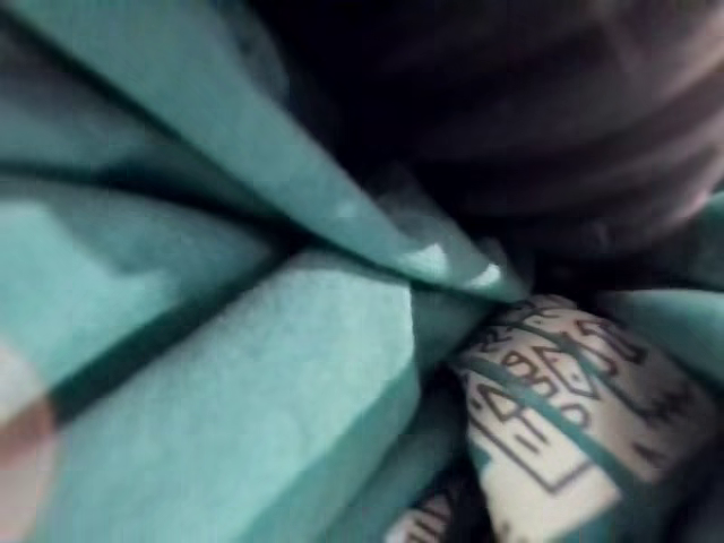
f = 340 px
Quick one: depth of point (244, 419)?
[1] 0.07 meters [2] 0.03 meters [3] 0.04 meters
[3]

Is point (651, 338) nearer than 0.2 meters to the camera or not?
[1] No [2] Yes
[2]

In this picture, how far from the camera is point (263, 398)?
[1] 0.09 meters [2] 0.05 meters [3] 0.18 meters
[2]

